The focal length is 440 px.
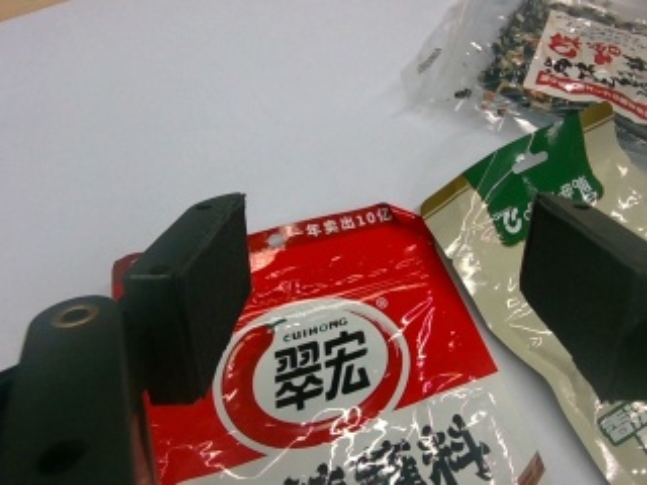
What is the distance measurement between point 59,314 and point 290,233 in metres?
0.148

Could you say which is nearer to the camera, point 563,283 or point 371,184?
point 563,283

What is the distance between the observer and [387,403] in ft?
0.607

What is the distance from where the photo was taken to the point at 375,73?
11.88 inches

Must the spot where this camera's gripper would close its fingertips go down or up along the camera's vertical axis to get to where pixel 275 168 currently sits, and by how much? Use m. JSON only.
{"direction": "up", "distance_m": 0.038}

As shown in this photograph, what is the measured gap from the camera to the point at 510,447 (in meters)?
0.174

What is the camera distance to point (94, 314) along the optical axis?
0.248ft

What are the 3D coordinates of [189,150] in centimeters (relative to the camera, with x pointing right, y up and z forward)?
(-7.9, 5.4, 26.6)

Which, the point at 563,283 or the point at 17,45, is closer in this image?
the point at 563,283

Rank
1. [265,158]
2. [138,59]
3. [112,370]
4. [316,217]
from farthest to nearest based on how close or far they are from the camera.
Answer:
[138,59] > [265,158] > [316,217] > [112,370]

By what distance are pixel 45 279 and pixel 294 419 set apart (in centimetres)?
14.0

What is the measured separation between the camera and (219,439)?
7.02 inches

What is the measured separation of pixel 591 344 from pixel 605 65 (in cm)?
28.0

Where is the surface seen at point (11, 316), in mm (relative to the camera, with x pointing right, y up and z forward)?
(-143, -34, 213)

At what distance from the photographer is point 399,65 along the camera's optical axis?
30.6 centimetres

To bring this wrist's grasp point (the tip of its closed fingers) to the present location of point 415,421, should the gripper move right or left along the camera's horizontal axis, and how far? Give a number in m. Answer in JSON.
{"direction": "right", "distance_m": 0.025}

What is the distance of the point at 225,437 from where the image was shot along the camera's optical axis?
17.9cm

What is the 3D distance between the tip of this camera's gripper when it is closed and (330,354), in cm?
10.5

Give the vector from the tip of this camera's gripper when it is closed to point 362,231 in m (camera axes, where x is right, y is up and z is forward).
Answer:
(0.007, 0.001, 0.116)

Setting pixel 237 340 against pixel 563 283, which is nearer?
pixel 563 283

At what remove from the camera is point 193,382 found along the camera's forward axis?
8.2 cm

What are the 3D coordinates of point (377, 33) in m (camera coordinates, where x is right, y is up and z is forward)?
(0.041, 0.157, 0.325)

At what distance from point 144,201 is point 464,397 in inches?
7.55

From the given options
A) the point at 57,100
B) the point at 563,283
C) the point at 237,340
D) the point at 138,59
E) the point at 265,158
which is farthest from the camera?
the point at 138,59

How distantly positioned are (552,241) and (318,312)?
0.423 ft

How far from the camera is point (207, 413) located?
0.601 ft

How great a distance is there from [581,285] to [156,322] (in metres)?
0.080
